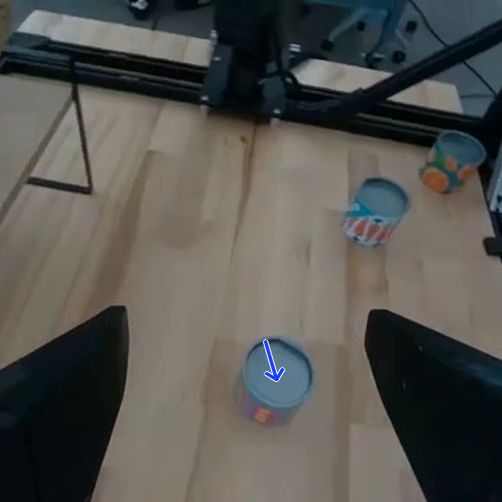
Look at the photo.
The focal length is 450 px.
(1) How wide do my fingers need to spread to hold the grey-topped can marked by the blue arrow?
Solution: around 0.065m
